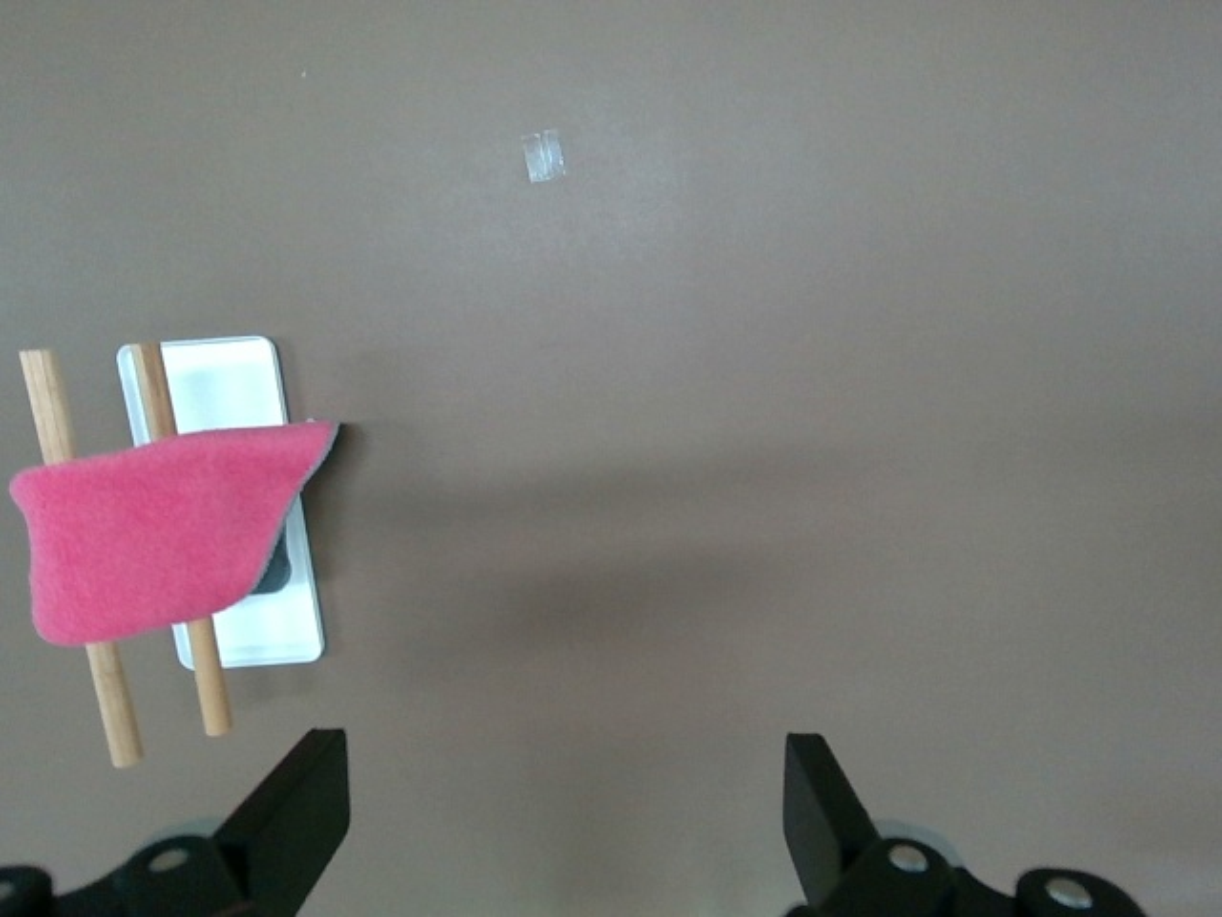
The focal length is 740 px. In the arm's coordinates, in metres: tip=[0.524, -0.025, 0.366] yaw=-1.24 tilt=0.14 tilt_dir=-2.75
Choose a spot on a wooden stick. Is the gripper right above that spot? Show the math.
Wooden stick: at (44, 381)
Spot straight below the gripper: (597, 435)
Error right in the picture ≈ -0.284 m
Error up in the picture ≈ 0.059 m
Picture right, in the arm's axes = (cos(yaw), sin(yaw)) = (cos(-1.24), sin(-1.24)) = (0.325, -0.946)
Picture up, in the arm's axes = (-sin(yaw), cos(yaw)) = (0.946, 0.325)
Move = error right × picture right + error up × picture up = -0.284 × (0.325, -0.946) + 0.059 × (0.946, 0.325) = (-0.036, 0.288) m
Goal = tip + move = (0.524, -0.025) + (-0.036, 0.288) = (0.488, 0.263) m
Distance to move = √((-0.036)² + 0.288²) = 0.290 m
Lined up (within 0.02 m)? 0.290 ≥ 0.02, so no
